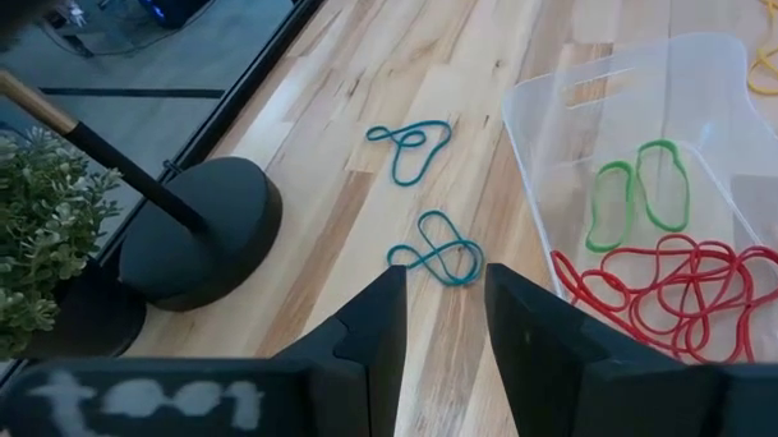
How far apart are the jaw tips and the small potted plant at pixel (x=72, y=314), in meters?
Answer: Roughly 0.321 meters.
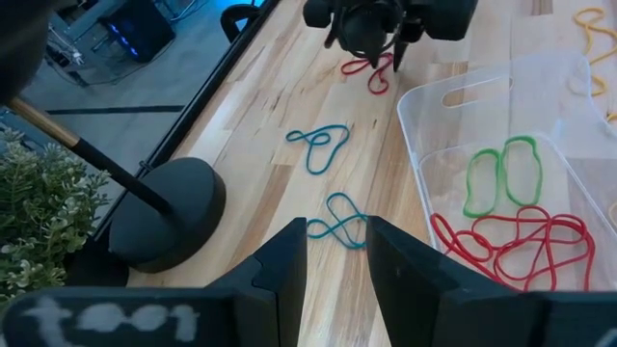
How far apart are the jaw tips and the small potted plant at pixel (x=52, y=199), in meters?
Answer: Roughly 0.280 meters.
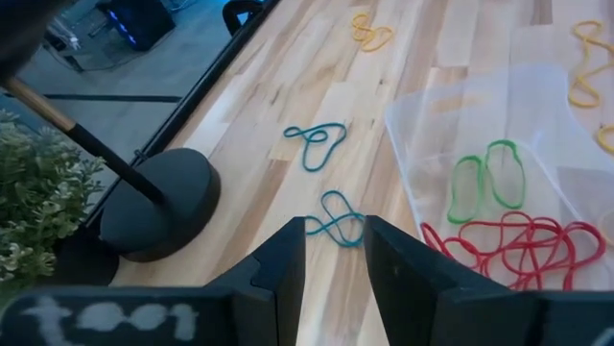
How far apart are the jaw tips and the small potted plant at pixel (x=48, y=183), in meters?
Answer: Roughly 0.274 meters.
